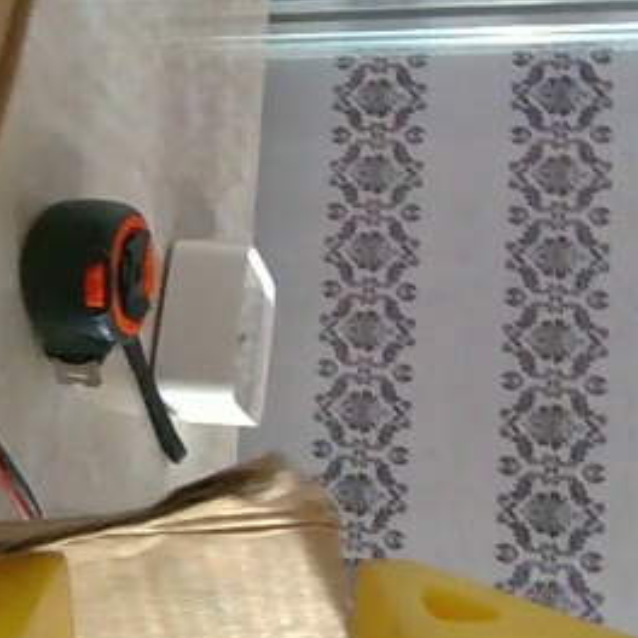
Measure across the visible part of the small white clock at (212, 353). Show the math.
True span ≈ 9.4 cm
Endpoints: (207, 423), (222, 242)
Span in pixels = √((222 - 207)² + (423 - 242)²) = 182 px
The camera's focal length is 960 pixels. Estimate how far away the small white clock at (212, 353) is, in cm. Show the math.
Distance from the camera = focal length · true span / span in pixels = 960 · 9.4 / 182 = 49.6 cm
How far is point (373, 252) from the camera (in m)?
0.716
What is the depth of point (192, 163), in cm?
52.8
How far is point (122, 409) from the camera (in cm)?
44.0
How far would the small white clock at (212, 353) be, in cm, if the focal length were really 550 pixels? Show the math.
Distance from the camera = focal length · true span / span in pixels = 550 · 9.4 / 182 = 28.4 cm
